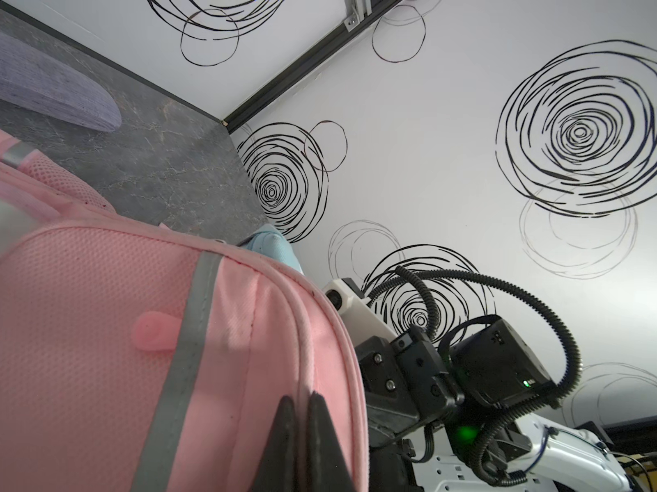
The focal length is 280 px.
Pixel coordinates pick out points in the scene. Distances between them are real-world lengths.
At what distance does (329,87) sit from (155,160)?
48.2cm

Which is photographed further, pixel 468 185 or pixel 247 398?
pixel 468 185

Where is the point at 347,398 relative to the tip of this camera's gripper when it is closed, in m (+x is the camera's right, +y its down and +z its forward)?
(0.016, -0.004, 0.001)

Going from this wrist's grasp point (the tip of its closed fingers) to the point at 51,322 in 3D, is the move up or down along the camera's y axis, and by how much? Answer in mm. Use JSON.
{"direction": "up", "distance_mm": 22}

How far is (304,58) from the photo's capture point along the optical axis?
69.9cm

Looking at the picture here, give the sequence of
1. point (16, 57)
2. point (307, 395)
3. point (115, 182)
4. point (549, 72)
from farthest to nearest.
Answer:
point (549, 72) > point (115, 182) > point (16, 57) > point (307, 395)

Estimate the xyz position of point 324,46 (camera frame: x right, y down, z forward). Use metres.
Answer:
(-0.014, -0.461, 0.689)

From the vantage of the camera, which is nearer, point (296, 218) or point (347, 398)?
point (347, 398)

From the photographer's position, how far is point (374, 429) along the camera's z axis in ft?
0.652

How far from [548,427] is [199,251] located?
0.436 meters

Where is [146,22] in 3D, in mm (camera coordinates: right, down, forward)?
(-300, -343, 429)

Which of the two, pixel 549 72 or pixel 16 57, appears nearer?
pixel 16 57

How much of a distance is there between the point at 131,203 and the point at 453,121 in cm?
66.8

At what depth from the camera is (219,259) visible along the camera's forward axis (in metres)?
0.120

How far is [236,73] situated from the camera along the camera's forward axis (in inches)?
24.87

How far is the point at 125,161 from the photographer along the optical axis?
360mm

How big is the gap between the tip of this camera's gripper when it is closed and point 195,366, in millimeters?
46

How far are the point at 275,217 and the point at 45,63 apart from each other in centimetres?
53.7

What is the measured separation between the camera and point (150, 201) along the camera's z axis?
372 millimetres

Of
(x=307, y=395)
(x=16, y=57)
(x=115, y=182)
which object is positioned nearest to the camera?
(x=307, y=395)

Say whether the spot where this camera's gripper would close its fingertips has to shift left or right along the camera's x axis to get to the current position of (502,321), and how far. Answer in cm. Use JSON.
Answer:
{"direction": "right", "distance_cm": 16.3}

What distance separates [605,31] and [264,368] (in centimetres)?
86.9

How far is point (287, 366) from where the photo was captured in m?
0.089

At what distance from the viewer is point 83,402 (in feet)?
0.317

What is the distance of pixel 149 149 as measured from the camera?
16.24 inches

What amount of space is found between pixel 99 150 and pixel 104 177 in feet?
0.132

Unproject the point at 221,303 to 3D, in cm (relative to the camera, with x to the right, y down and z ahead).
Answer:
(-4.6, 2.3, 11.3)
